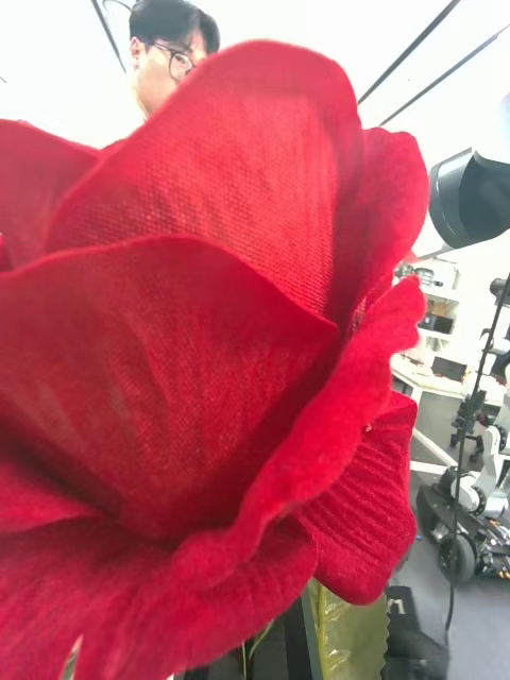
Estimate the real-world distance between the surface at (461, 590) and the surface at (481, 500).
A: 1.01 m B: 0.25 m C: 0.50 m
C
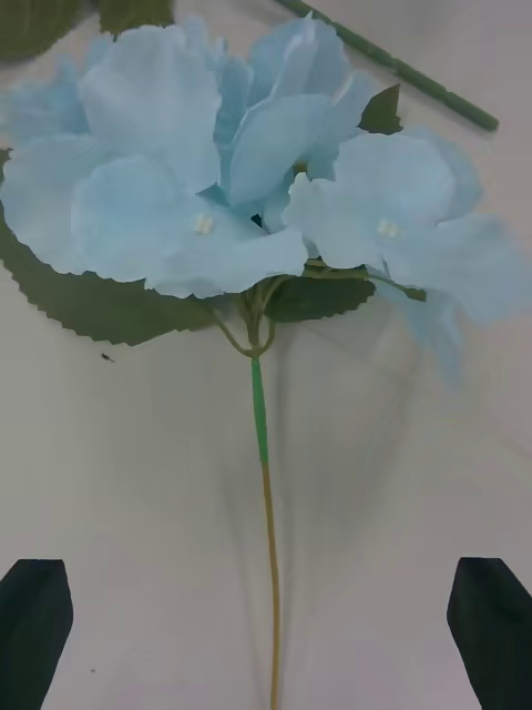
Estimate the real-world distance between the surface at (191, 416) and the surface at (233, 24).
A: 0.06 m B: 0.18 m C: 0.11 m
B
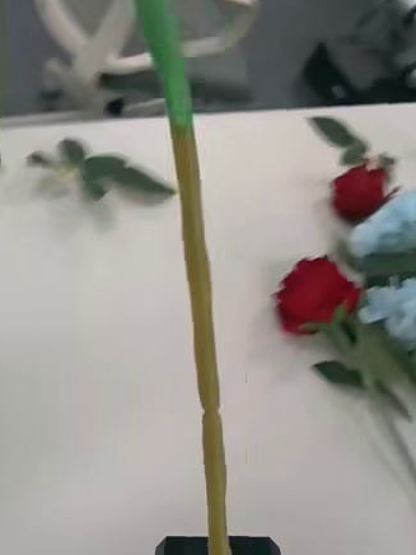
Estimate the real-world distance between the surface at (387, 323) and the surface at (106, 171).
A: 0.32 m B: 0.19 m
A
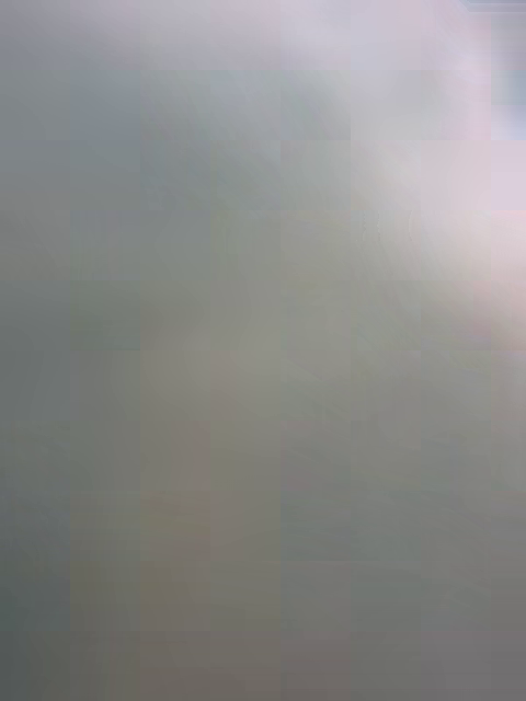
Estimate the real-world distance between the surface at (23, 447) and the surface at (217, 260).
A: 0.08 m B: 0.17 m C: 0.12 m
C
